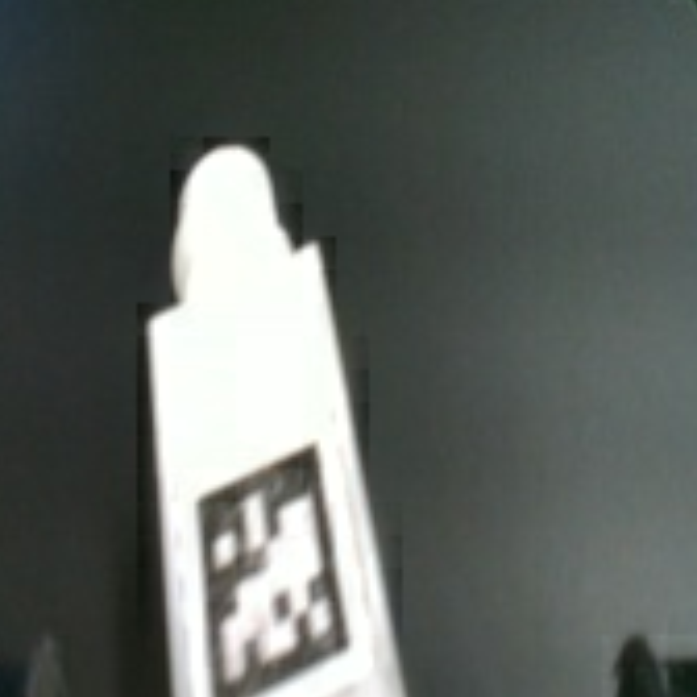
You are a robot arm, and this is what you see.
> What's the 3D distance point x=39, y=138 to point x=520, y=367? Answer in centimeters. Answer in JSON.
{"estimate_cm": 13.0}
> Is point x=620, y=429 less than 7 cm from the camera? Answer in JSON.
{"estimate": false}
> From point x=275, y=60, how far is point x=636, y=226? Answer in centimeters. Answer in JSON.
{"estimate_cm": 9.5}
